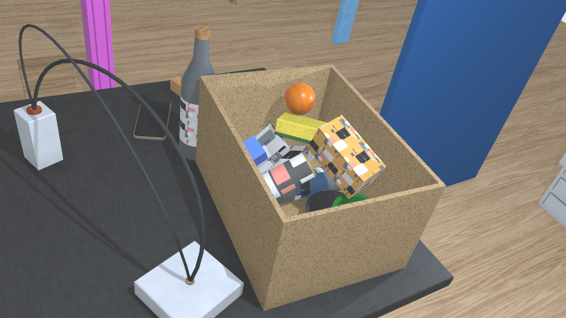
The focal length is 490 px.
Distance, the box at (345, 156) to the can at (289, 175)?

Around 113mm, point to point.

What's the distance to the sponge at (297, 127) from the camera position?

The camera is 959mm from the sponge at (297, 127).

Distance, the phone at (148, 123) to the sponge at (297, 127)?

Around 399mm.

